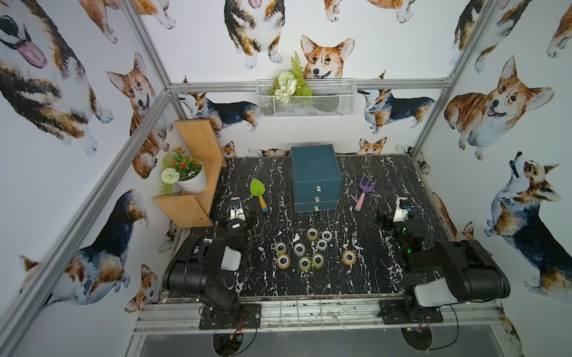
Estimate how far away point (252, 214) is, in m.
0.854
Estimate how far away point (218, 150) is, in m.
1.109
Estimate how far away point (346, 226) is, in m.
0.970
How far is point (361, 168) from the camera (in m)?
1.192
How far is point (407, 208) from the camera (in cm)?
75.8
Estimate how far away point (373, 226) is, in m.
0.970
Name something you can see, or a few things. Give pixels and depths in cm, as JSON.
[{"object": "green trowel yellow handle", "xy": [257, 188], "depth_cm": 110.0}, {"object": "wooden shelf", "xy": [205, 144], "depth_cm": 107.3}]
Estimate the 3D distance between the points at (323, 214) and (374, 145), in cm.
51.5
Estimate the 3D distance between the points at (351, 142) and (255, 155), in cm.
54.4
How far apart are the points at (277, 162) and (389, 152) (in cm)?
64.8
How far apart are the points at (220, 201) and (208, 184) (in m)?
0.099
